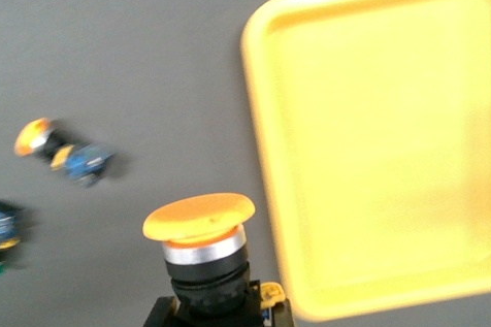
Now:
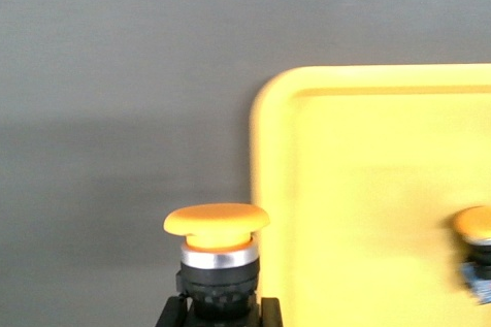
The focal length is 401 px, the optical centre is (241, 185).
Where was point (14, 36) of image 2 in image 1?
[51, 21]
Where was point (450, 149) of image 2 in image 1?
[403, 55]
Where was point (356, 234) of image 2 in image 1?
[343, 141]
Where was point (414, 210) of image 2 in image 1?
[386, 112]
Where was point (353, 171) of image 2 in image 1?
[330, 87]
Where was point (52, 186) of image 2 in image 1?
[91, 141]
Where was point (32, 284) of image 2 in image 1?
[82, 233]
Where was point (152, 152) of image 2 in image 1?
[168, 98]
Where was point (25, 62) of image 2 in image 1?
[61, 41]
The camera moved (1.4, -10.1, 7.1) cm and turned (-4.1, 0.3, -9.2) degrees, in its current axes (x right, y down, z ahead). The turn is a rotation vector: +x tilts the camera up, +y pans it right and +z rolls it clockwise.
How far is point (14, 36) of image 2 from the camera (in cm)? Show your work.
Same point in image 1: (51, 21)
Lens distortion: small
With the camera's turn undone = (51, 21) rotated by (4.1, -0.3, 9.2) degrees = (74, -44)
Shift in y = -44 - 36 = -80 px
Pixels from centre = -44 - 185 = -229 px
Depth = (focal length * move down - pixels from centre * move ahead) / shift = (401 * (-10.1) - (-229) * 7.1) / (-80) = (-4050.1 - (-1625.9)) / (-80) = -2424.2 / (-80) = 30.3 cm
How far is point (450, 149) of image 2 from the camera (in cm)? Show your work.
Same point in image 1: (403, 55)
Lens distortion: small
With the camera's turn undone = (403, 55) rotated by (4.1, -0.3, 9.2) degrees = (426, 51)
Shift in y = 51 - 149 = -98 px
Pixels from centre = 51 - 185 = -134 px
Depth = (focal length * move down - pixels from centre * move ahead) / shift = (401 * (-10.1) - (-134) * 7.1) / (-98) = (-4050.1 - (-951.4)) / (-98) = -3098.7 / (-98) = 31.6 cm
